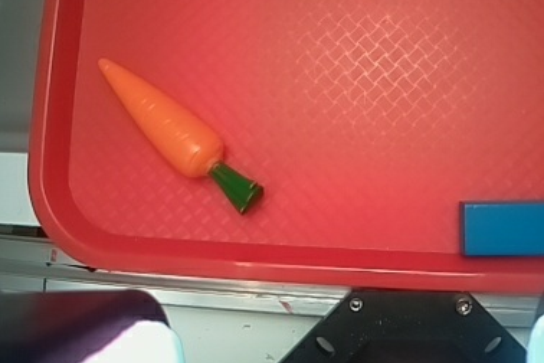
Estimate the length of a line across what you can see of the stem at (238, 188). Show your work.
Actual size ≈ 3.1 cm
Endpoints: (215, 165), (254, 204)
Size in pixels = √((254 - 215)² + (204 - 165)²) = 55 px
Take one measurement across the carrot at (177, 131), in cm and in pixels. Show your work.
Actual size ≈ 2.9 cm
Endpoints: (160, 154), (192, 114)
Size in pixels = √((192 - 160)² + (154 - 114)²) = 51 px
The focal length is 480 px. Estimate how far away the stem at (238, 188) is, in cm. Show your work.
Distance = focal length · actual size / size in pixels = 480 · 3.1 / 55 = 27.1 cm
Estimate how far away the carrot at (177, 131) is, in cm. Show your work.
Distance = focal length · actual size / size in pixels = 480 · 2.9 / 51 = 27.3 cm
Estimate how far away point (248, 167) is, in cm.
28.7
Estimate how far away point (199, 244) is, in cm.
28.2
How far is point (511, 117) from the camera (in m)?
0.283
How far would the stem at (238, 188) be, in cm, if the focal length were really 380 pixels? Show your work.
Distance = focal length · actual size / size in pixels = 380 · 3.1 / 55 = 21.4 cm
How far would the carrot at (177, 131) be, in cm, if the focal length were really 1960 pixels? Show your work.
Distance = focal length · actual size / size in pixels = 1960 · 2.9 / 51 = 111.5 cm
